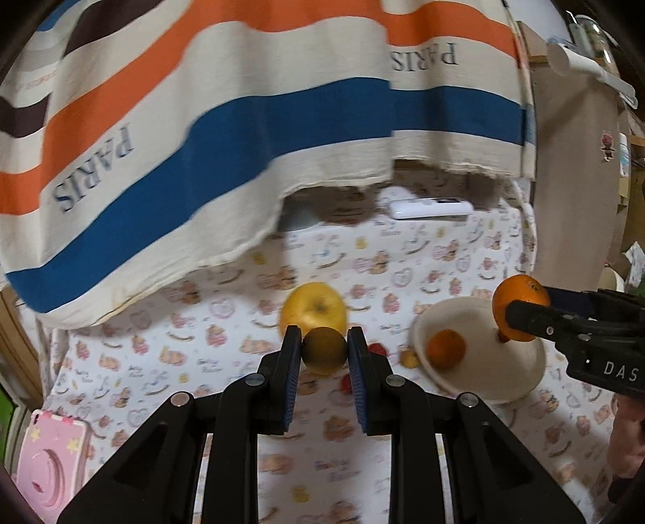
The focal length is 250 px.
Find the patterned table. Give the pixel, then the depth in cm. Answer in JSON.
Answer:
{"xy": [444, 258], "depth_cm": 36.7}

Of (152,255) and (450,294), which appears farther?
(450,294)

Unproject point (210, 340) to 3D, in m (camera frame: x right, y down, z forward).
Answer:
(-0.157, 0.103, 0.319)

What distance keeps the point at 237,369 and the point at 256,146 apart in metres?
0.262

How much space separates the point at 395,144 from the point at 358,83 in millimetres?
155

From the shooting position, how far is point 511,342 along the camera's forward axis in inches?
10.53

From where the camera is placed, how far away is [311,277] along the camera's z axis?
332 millimetres

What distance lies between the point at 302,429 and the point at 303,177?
26.4 centimetres

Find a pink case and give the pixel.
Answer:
(53, 456)

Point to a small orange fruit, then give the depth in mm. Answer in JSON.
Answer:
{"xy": [446, 349], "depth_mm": 246}

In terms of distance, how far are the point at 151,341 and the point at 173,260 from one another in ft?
0.596

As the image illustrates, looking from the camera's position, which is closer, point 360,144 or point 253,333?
point 360,144

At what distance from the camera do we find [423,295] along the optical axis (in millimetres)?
383

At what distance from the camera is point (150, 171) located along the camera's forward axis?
178 millimetres

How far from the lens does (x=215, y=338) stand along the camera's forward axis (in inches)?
12.61

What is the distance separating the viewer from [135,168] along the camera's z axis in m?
0.175

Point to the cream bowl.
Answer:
[520,383]

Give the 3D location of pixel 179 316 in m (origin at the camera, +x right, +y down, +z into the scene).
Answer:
(-0.198, 0.067, 0.304)

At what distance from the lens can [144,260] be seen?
20.6 centimetres

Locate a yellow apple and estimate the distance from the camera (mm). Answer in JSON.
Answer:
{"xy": [315, 308], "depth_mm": 279}

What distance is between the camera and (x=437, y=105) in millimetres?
250

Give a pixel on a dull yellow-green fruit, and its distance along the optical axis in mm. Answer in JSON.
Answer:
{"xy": [325, 350], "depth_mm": 108}

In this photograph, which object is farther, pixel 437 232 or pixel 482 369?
pixel 437 232
